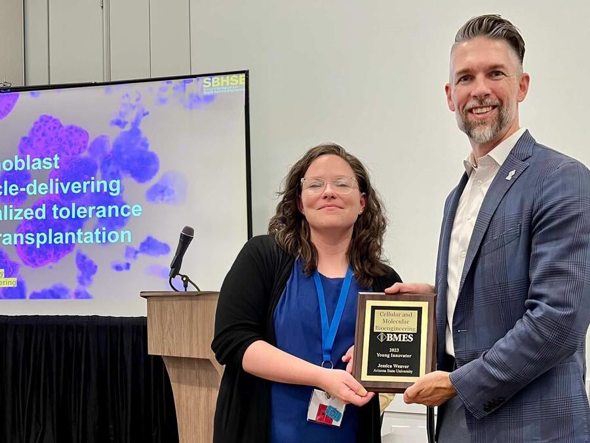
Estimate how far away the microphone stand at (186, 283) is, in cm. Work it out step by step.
Edge pixels: (169, 286), (198, 286)
Actual size across the line of sight ~ 15.3 cm
Size in the image = 198 - 169 = 29 px
Focal length ~ 730 px
Distance = focal length * actual size / size in the image = 730 * 15.3 / 29 = 385.1 cm
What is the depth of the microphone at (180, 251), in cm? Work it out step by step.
Edge pixels: (190, 226), (171, 277)
Actual size across the line of sight ~ 29.2 cm
Size in the image = sqrt((190 - 171)**2 + (277 - 226)**2) = 54 px
Distance = focal length * actual size / size in the image = 730 * 29.2 / 54 = 394.7 cm
